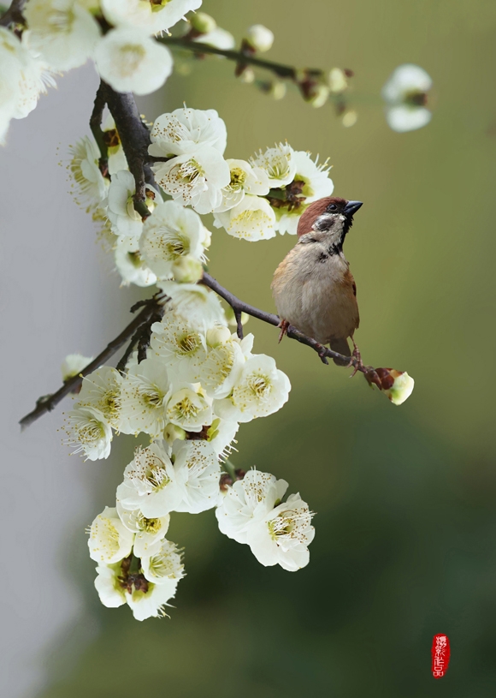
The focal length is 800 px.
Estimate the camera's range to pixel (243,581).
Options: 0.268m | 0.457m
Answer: 0.457m
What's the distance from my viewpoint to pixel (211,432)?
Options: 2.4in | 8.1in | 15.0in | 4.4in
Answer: 15.0in
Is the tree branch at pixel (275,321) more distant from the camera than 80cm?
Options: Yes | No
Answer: No
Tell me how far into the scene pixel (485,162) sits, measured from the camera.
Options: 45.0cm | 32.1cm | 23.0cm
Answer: 45.0cm
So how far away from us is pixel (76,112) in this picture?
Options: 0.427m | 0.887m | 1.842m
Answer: 0.427m
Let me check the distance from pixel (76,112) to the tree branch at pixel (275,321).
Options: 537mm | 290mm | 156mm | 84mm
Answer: 156mm
